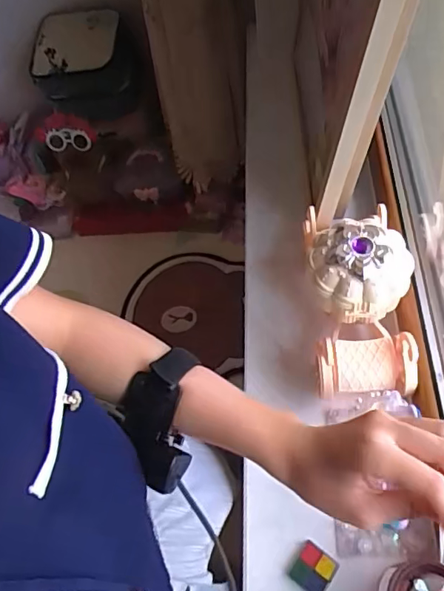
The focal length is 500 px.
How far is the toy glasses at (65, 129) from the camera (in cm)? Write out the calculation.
Edge pixels: (33, 133), (96, 133)
Real span ≈ 16.7 cm
Span in pixels = 96 − 33 = 63 px
Depth = focal length × real span / span in pixels = 500 × 16.7 / 63 = 132.5 cm
